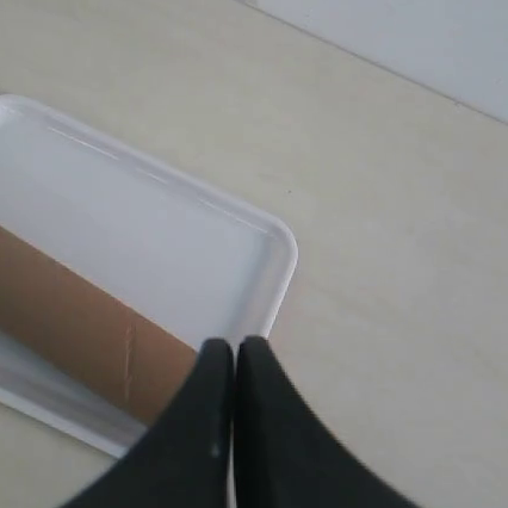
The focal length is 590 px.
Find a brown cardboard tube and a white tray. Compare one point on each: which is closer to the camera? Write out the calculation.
Brown cardboard tube: at (78, 326), depth ≈ 33.7 cm
White tray: at (199, 260), depth ≈ 43.2 cm
Compare the depths: 33.7 < 43.2
Answer: brown cardboard tube
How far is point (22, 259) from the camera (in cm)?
34.8
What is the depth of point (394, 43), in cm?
54.0
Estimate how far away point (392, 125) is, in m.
0.54
